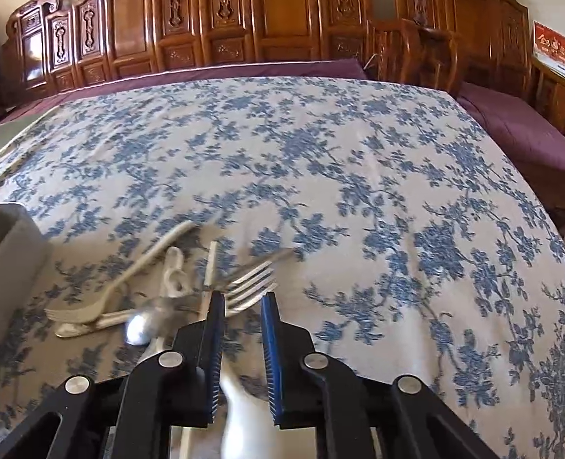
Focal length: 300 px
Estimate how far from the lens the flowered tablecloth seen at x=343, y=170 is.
32.3 cm
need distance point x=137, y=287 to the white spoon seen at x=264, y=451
15.8 cm
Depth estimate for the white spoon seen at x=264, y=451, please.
11.7 cm
